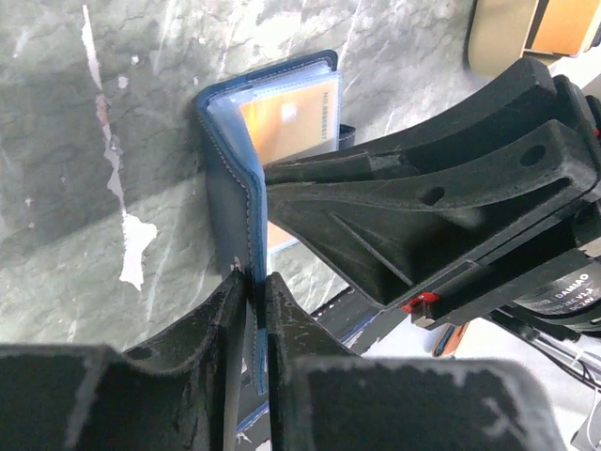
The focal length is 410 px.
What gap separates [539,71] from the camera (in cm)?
14.9

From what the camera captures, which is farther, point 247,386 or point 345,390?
point 247,386

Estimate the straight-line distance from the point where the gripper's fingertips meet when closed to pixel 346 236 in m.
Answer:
0.051

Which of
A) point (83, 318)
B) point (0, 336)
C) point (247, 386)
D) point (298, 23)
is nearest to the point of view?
point (0, 336)

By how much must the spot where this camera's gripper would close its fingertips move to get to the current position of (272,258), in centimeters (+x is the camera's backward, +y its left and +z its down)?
(-10.5, 0.1, 0.2)

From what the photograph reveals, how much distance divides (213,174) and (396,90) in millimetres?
161

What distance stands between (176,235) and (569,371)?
79.0 cm

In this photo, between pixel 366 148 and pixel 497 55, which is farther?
pixel 497 55

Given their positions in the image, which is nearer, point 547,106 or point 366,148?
point 547,106

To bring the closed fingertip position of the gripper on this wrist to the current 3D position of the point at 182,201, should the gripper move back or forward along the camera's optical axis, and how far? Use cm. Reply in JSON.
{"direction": "forward", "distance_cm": 3.2}

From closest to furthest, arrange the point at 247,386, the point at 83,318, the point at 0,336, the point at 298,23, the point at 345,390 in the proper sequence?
1. the point at 345,390
2. the point at 0,336
3. the point at 83,318
4. the point at 298,23
5. the point at 247,386

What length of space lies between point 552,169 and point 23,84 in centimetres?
15.9

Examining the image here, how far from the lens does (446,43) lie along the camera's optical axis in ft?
0.991

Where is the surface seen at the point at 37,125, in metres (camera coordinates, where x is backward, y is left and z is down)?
(-0.124, 0.084, -0.032)

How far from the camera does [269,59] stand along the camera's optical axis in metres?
0.184

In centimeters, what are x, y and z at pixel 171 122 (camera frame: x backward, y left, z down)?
(-15.9, 5.2, -4.1)

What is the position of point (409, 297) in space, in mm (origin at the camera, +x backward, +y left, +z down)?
(-178, -47, 31)

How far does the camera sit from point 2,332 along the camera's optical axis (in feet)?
0.465

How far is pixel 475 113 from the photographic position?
16.0 centimetres

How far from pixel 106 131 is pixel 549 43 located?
0.368 m

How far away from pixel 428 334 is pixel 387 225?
0.538 meters

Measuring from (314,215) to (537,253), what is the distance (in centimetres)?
8.4

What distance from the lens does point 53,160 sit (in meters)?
0.131

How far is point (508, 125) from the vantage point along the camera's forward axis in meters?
0.156

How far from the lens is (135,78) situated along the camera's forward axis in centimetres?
14.1

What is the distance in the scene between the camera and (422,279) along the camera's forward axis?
0.169 meters

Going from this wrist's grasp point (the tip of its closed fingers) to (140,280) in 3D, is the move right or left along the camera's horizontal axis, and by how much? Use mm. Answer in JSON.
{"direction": "left", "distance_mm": 57}
